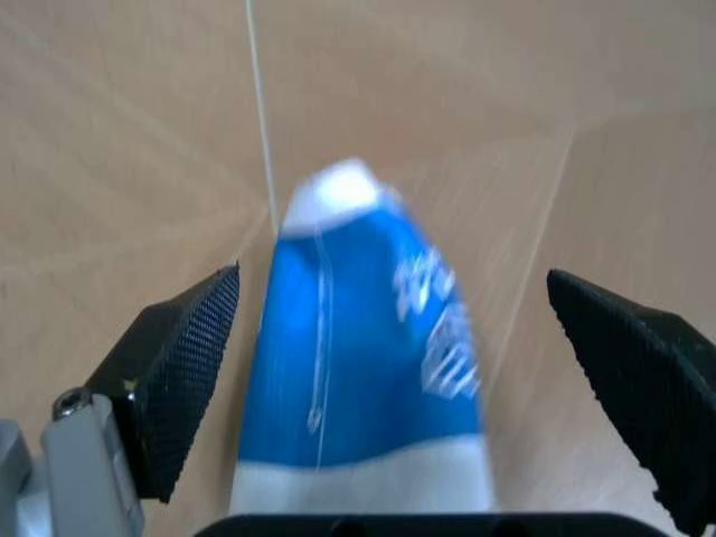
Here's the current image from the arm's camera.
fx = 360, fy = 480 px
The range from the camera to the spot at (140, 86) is 24.8 centimeters.
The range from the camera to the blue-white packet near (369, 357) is 14.1 centimeters.
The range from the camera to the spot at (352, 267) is 15.3 centimeters.
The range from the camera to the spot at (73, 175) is 22.2 centimeters.
